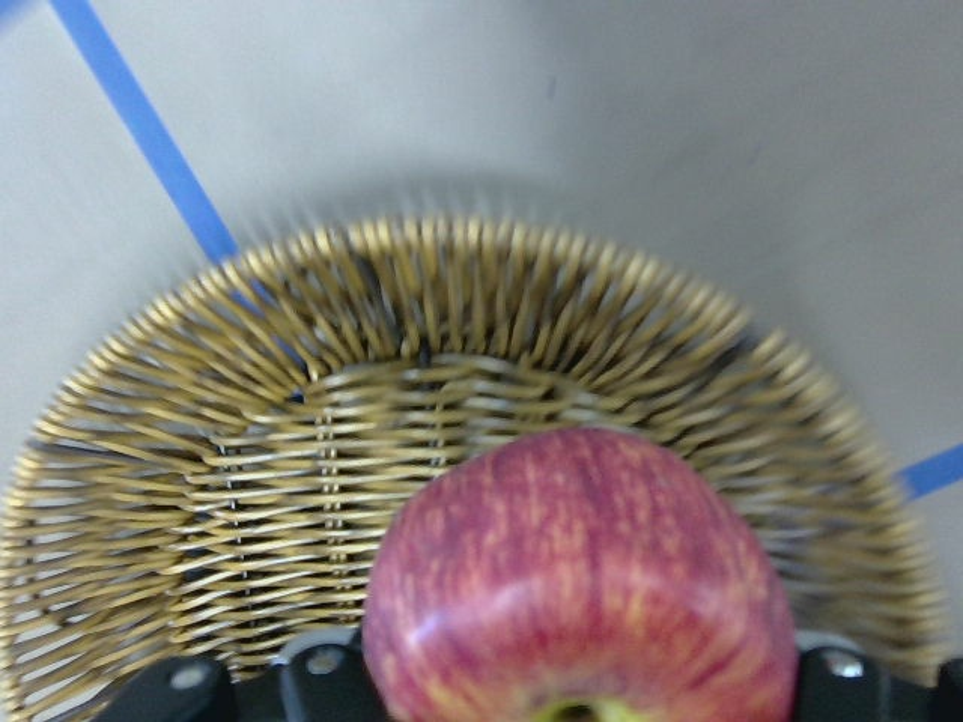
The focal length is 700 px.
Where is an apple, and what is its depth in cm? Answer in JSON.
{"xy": [566, 578], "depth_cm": 9.1}
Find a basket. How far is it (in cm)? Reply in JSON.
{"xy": [215, 474], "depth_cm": 20.6}
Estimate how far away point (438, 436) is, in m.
0.201
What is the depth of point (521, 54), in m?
0.185
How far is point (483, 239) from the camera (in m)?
0.157
